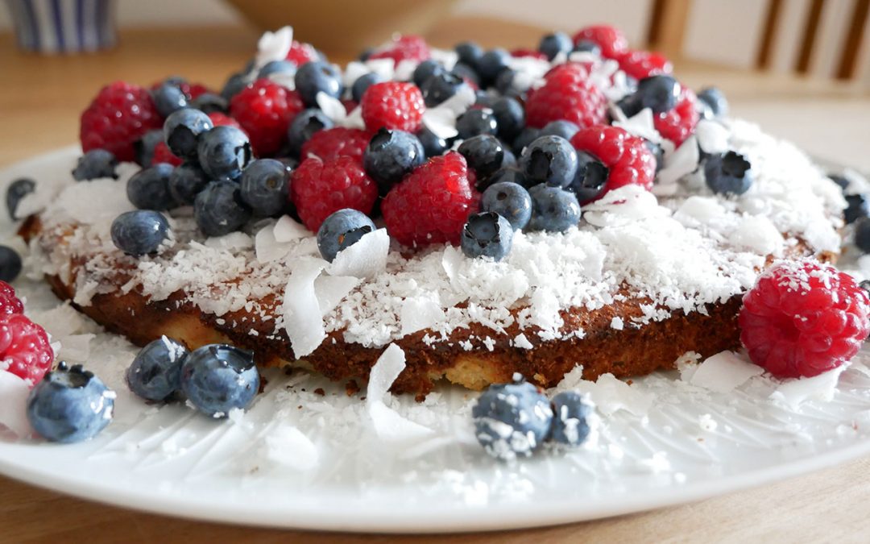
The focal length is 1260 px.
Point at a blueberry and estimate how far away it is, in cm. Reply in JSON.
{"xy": [69, 404], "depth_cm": 21.9}
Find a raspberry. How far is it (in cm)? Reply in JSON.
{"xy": [432, 202], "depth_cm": 25.5}
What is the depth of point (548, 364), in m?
0.245
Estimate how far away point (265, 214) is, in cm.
27.0
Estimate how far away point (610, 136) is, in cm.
27.5
